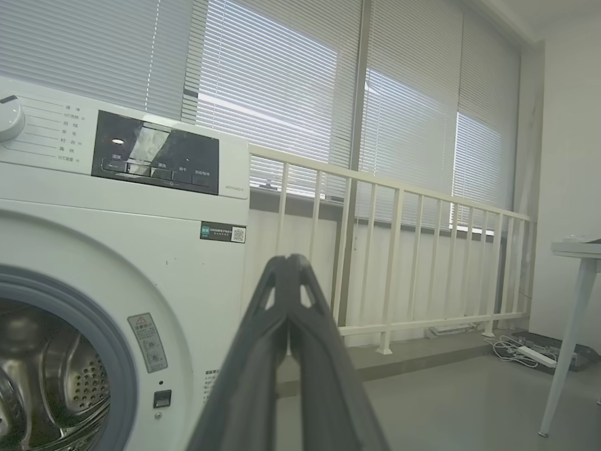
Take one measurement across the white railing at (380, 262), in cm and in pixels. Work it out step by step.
Actual span ≈ 77.7 cm
Edges: (363, 333), (401, 181)
Apparent span = √((401 − 363)² + (333 − 181)²) = 157 px
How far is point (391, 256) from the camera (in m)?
1.69
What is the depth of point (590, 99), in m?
2.27
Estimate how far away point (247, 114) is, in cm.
135.3
